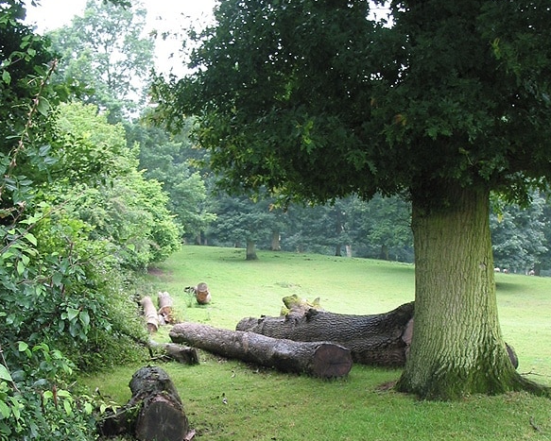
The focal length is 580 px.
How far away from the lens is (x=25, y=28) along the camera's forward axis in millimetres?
5732

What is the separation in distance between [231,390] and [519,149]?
209 inches

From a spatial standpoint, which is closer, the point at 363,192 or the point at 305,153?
the point at 305,153

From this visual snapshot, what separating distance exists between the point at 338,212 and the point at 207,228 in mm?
16282

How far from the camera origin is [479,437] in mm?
6315

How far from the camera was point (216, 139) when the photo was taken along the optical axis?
8.26 meters

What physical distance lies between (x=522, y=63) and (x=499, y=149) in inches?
39.1

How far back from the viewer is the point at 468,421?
6.68 meters

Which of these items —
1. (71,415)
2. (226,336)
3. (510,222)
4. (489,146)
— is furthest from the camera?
(510,222)

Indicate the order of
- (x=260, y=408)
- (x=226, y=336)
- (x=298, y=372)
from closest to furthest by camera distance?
(x=260, y=408), (x=298, y=372), (x=226, y=336)

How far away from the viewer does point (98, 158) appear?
6.17m

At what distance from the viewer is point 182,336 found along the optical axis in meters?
12.6

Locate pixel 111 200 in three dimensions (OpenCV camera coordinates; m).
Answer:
(-4.95, -0.60, 17.45)

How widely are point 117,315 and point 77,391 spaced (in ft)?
13.1

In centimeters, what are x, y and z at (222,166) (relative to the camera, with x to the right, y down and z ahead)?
(-79, -81, 868)

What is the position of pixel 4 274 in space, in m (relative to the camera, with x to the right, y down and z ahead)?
(-1.29, 0.26, 2.75)

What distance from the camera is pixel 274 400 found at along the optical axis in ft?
26.9

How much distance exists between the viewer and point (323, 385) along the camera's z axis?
29.1ft

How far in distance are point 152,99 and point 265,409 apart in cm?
512

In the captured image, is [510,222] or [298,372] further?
[510,222]

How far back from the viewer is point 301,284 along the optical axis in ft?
91.5

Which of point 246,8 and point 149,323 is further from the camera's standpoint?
point 149,323

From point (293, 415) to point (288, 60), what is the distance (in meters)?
4.70
